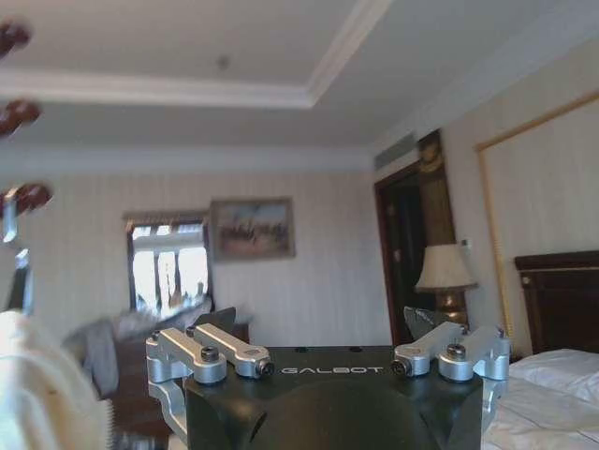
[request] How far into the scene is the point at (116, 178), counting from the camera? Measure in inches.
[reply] 130.2in
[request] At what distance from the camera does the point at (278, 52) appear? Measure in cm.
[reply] 233.5cm
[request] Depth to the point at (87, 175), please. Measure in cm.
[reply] 323.9cm
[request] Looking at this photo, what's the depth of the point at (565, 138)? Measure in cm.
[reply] 201.8cm
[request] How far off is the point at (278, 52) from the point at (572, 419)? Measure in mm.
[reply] 2333mm
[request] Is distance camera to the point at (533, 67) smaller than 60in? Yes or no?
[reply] no
